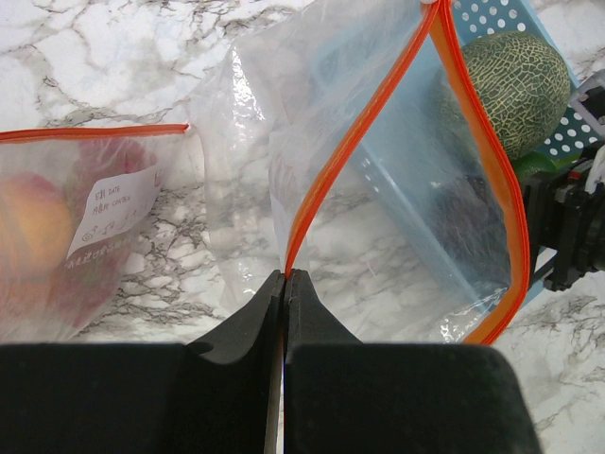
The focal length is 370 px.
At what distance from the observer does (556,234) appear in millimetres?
265

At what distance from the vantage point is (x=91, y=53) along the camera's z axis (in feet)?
1.186

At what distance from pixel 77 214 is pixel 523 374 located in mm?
485

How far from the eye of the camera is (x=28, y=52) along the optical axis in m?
0.353

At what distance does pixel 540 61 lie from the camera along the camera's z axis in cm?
30.1

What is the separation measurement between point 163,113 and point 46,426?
38.8cm

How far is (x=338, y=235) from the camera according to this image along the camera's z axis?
0.400 m

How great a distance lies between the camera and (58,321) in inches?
10.92

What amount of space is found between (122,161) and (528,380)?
0.488 meters

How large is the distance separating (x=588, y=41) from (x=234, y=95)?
429mm

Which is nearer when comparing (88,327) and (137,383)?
(137,383)

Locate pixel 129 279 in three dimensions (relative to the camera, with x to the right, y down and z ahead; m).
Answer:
(-0.177, 0.047, 0.368)

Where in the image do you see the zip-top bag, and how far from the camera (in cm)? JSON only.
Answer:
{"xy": [377, 189], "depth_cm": 38.9}

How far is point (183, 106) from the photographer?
0.375 metres

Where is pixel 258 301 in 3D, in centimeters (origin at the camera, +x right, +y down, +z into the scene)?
(-1.4, 2.0, 10.7)

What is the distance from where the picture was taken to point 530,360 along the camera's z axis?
17.14 inches

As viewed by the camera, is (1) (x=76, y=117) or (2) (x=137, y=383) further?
(1) (x=76, y=117)

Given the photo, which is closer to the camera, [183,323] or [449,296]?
[183,323]
